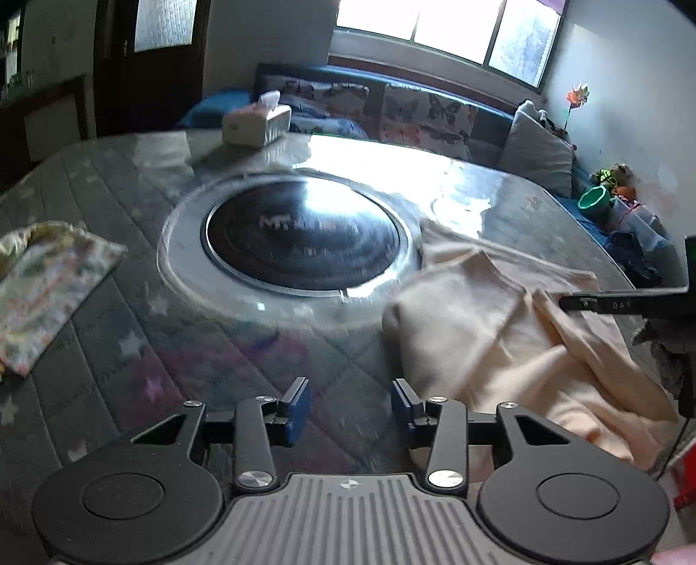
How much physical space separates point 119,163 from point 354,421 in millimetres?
550

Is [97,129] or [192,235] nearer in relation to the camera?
[192,235]

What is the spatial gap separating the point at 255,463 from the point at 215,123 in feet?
4.521

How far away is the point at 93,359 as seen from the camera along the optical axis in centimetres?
18.6

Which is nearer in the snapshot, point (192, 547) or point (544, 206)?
point (192, 547)

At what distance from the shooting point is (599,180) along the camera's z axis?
1.779 metres

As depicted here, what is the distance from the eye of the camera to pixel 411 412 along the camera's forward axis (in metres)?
0.104

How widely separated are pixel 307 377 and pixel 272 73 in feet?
6.439

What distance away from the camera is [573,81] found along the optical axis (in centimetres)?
197.0

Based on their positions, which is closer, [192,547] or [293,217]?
[192,547]

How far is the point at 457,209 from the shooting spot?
47.7 centimetres

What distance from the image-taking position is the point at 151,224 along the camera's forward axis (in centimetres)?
31.8

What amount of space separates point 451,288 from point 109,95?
2.624m

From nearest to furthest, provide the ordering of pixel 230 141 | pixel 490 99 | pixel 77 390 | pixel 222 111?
pixel 77 390 < pixel 230 141 < pixel 222 111 < pixel 490 99

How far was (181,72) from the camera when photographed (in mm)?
1678

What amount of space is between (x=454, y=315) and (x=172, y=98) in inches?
95.23

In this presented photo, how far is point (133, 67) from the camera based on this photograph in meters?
1.575

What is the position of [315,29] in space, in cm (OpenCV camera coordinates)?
(-20.3, -156.6, 155.1)

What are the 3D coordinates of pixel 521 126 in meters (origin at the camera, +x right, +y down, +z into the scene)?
(1.193, -1.109, 1.843)

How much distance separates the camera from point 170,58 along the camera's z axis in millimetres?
1603

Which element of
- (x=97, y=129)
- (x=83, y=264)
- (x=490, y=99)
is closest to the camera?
(x=83, y=264)

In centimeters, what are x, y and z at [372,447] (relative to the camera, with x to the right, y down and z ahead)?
(1.5, 10.4, 18.7)

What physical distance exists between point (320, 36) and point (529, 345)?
2.100 metres
